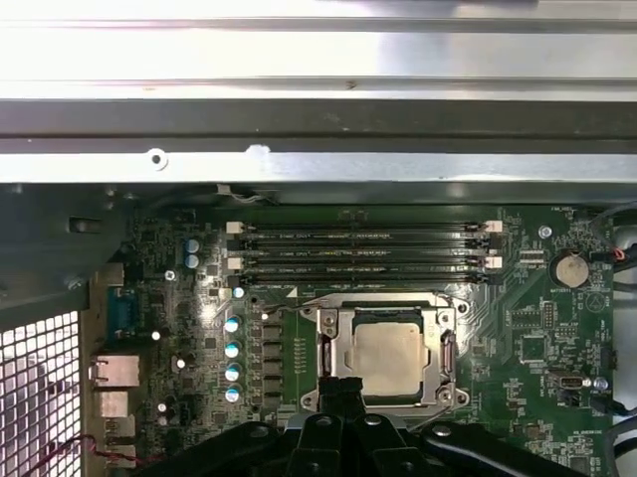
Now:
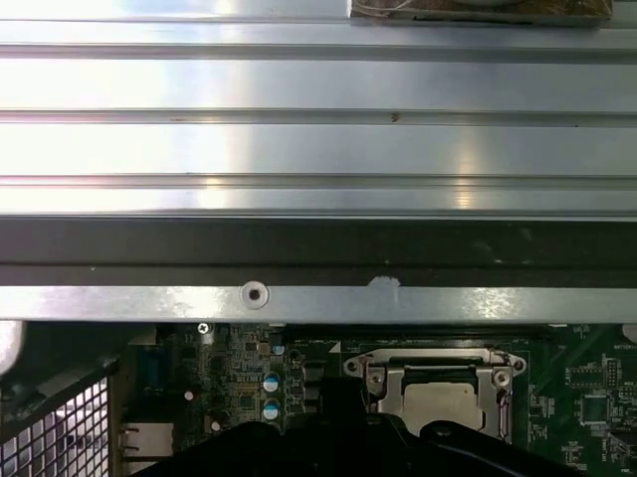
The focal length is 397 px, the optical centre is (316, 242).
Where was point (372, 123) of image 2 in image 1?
[329, 90]
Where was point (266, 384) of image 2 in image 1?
[227, 324]
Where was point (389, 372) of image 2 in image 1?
[341, 313]
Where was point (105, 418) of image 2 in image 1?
[75, 348]
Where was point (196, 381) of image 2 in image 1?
[164, 324]
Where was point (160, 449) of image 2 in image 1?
[128, 380]
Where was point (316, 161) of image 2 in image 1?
hidden
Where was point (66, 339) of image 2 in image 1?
[25, 240]
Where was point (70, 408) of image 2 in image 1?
[40, 329]
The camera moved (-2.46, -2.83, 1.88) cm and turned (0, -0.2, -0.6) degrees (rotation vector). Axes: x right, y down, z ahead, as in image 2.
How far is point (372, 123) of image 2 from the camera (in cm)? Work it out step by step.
In image 1: (329, 90)
Lens distortion: small
Corrected for the turn = (329, 90) rotated by (0, 0.2, 0.6) degrees = (332, 90)
Parallax in x = 332 - 372 = -40 px
Pixels from centre = 332 - 316 = 16 px
Depth = (focal length * move right - pixels from centre * move ahead) / parallax = (397 * (-2.46) - 16 * 1.88) / (-40) = (-976.62 - 30.08) / (-40) = -1006.7 / (-40) = 25.2 cm
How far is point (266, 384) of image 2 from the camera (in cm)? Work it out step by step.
In image 1: (227, 324)
Lens distortion: small
Corrected for the turn = (227, 324) rotated by (0, 0.2, 0.6) degrees = (228, 323)
Parallax in y = 323 - 384 = -61 px
Pixels from centre = 323 - 242 = 81 px
Depth = (focal length * move down - pixels from centre * move ahead) / parallax = (397 * (-2.83) - 81 * 1.88) / (-61) = (-1123.51 - 152.28) / (-61) = -1275.79 / (-61) = 20.9 cm
